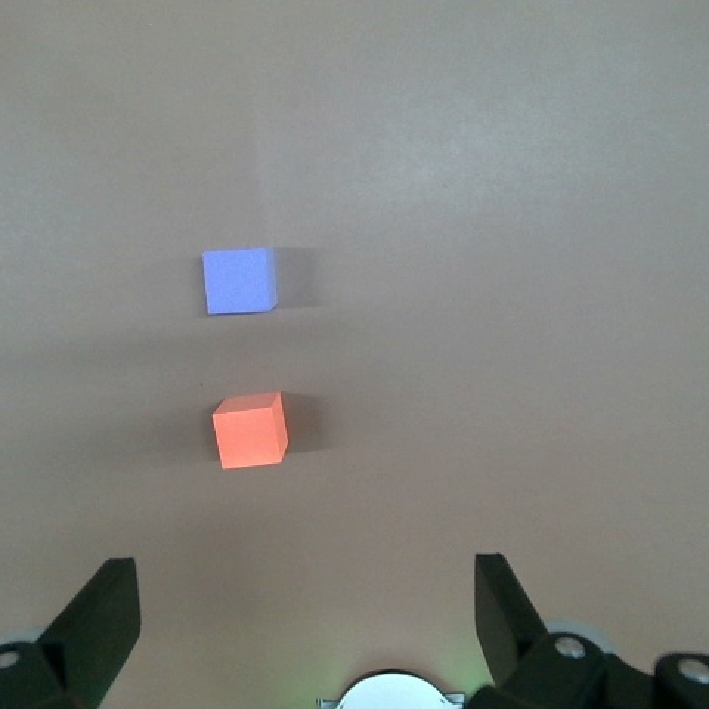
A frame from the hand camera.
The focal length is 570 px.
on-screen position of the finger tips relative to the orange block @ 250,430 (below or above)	Below
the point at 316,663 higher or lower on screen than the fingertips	Lower
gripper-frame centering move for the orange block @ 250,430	Left: 8.0 cm / down: 6.2 cm
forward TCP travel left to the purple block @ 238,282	39.6 cm
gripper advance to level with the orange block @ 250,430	40.8 cm
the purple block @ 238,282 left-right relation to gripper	Left
